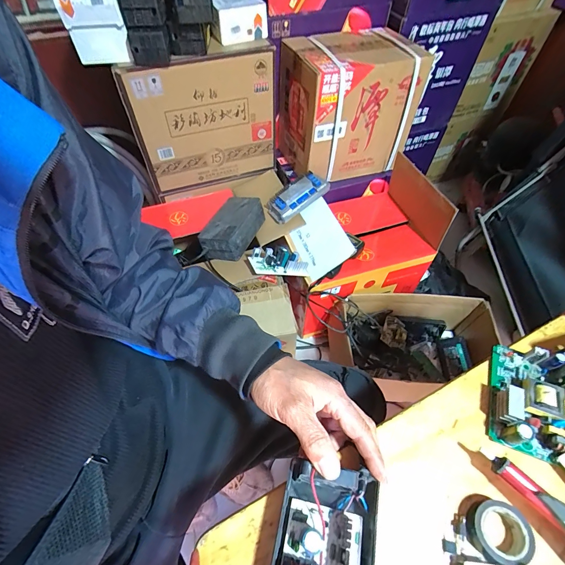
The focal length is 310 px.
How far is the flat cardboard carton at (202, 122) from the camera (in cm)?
85.4
